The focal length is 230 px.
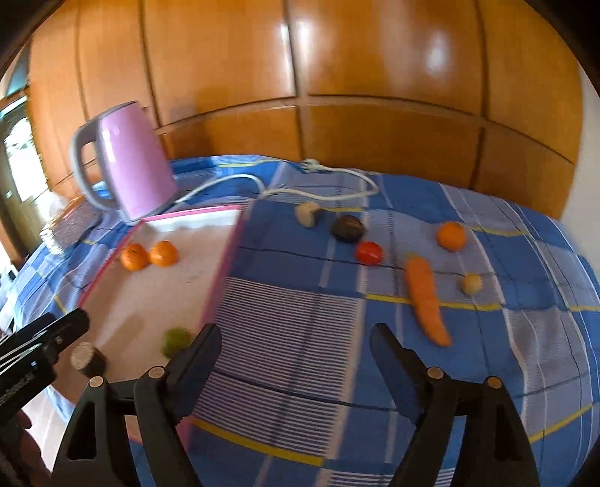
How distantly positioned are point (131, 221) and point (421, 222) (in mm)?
514

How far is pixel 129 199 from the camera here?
34.2 cm

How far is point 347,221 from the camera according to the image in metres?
0.280

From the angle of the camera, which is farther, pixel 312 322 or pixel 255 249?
pixel 255 249

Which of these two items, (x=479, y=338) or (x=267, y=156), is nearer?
(x=479, y=338)

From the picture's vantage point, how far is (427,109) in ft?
1.049

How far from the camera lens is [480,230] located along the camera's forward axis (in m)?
0.274

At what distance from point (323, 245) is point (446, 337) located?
0.577ft

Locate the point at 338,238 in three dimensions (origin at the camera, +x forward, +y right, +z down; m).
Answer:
(0.281, 0.053, -0.029)

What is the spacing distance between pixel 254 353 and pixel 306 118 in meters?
0.434

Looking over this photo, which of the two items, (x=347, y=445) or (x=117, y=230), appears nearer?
(x=347, y=445)

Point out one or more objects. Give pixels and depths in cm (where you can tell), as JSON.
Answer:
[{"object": "green fruit", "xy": [175, 340], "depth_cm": 15.6}, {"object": "brown round slice", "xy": [88, 360]}, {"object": "carrot", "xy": [426, 300], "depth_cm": 18.4}, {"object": "dark fruit", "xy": [348, 228], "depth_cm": 27.3}, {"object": "small yellow ball", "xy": [471, 283], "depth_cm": 19.1}, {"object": "red tomato", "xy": [369, 253], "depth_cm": 24.0}]

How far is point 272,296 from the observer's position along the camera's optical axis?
226 mm

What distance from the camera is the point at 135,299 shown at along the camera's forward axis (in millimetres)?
226

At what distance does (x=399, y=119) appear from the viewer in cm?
35.3

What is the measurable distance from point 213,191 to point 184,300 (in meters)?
0.281

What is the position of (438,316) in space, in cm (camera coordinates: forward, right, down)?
(17.1, 12.7, 4.9)

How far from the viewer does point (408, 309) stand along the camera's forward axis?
0.199 metres
